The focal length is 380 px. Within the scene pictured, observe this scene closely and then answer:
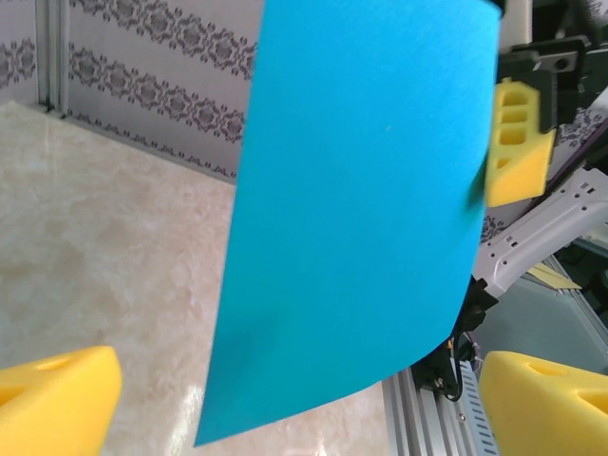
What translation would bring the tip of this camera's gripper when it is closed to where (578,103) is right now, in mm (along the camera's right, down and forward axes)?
(146, -101, 100)

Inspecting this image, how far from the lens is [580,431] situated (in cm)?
6.3

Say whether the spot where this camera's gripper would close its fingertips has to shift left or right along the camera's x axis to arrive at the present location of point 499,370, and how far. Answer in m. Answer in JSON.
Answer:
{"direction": "right", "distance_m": 0.046}

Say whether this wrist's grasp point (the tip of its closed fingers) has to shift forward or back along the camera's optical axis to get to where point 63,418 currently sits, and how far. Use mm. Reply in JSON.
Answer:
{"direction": "back", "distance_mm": 20}

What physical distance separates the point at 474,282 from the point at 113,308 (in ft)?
1.53

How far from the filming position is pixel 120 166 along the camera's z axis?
632mm

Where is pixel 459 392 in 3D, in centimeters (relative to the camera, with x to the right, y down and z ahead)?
(23.2, 23.3, 53.4)

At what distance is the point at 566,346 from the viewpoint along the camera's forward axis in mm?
767

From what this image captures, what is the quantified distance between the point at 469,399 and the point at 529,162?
20.07 inches

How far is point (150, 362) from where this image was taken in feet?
1.35

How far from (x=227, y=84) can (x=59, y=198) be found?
356 millimetres

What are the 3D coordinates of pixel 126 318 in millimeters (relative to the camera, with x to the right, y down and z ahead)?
(-201, 103, 437)

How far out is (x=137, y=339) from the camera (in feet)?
1.39

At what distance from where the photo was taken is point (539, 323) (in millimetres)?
789

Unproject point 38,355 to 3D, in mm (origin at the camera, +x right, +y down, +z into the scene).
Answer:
(-260, 125, 371)

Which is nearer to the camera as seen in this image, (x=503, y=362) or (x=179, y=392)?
(x=503, y=362)

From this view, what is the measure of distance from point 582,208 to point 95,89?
0.82 metres

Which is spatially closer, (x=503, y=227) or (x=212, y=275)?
(x=212, y=275)

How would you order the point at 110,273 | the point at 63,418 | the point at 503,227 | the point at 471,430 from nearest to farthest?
the point at 63,418 → the point at 110,273 → the point at 471,430 → the point at 503,227

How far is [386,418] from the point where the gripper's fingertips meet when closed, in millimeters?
445

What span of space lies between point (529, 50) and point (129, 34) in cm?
67.5

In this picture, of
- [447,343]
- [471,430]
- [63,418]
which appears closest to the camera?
[63,418]

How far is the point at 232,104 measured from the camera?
2.379 feet

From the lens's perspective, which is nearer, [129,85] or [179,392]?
[179,392]

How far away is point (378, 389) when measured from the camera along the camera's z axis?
502mm

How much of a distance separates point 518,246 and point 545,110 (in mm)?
378

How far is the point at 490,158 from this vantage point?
0.525 ft
